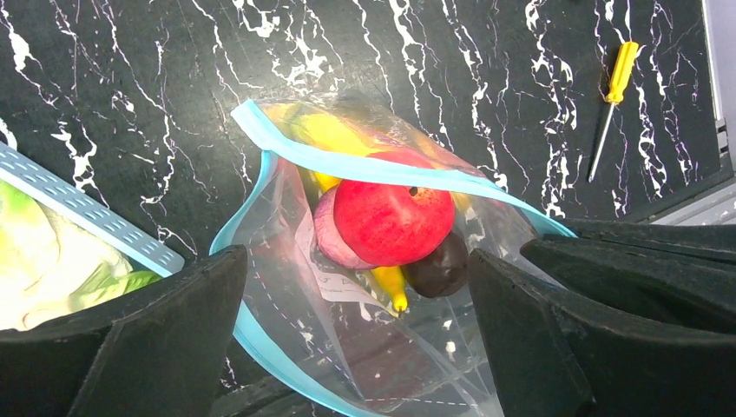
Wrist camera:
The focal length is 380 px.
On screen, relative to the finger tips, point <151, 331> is lower.
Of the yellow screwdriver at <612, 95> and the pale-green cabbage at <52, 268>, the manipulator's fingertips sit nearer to the pale-green cabbage.
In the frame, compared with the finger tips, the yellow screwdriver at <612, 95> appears higher.
